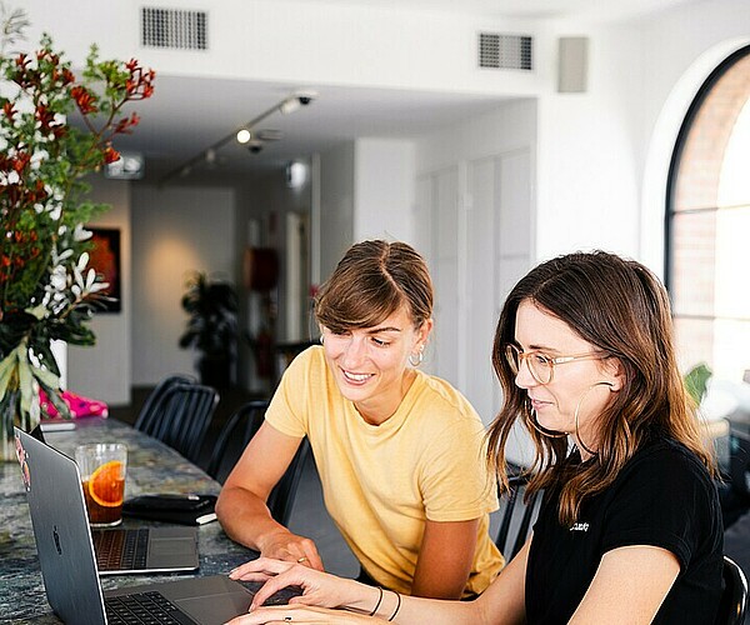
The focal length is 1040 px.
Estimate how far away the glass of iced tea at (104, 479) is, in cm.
223.6
